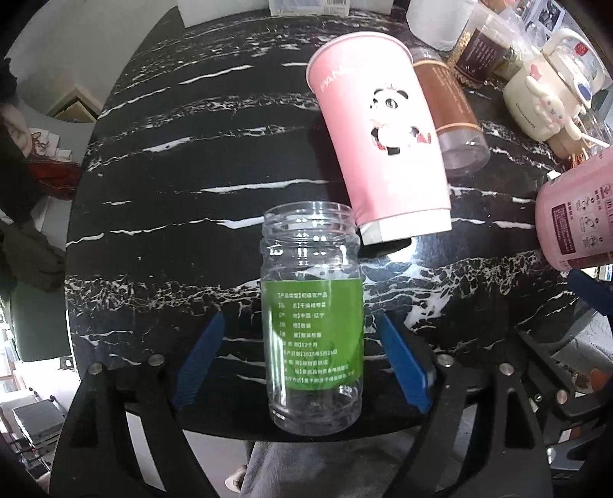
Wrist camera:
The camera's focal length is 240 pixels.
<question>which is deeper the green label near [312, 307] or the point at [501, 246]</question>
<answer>the point at [501, 246]</answer>
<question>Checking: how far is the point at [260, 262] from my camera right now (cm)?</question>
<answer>~17.2 cm</answer>
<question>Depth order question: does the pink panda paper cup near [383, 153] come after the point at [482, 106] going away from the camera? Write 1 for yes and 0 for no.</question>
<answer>0</answer>
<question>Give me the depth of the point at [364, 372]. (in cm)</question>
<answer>~15.7 cm</answer>
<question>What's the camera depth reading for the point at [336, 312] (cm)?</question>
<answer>~11.0 cm</answer>
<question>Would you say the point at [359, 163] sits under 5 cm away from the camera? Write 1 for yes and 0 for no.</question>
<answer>0</answer>
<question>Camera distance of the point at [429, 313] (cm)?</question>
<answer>~16.3 cm</answer>
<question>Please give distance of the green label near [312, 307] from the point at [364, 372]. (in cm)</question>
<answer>~9.4 cm</answer>
